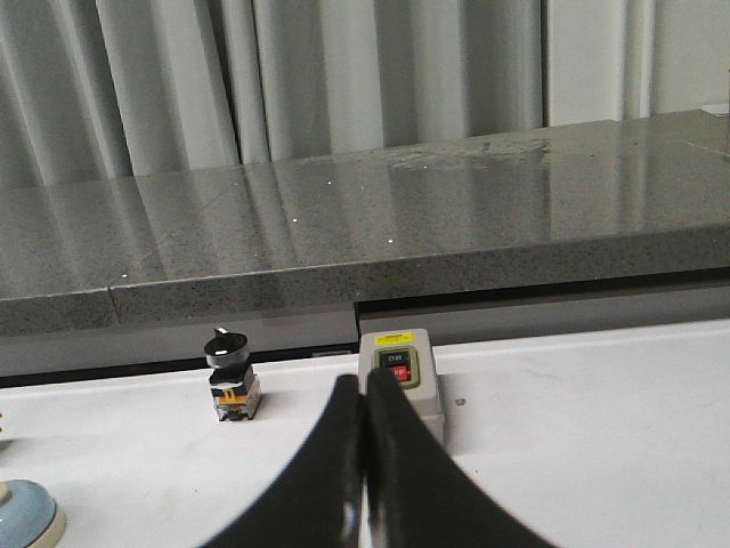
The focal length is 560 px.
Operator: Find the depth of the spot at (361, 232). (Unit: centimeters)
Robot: 59.6
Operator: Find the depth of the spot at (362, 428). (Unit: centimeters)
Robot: 8.9
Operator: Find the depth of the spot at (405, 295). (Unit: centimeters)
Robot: 51.4
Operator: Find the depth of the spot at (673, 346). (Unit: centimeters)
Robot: 49.2
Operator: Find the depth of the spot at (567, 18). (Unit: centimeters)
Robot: 101.8
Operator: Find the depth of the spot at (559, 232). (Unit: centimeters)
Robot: 51.6
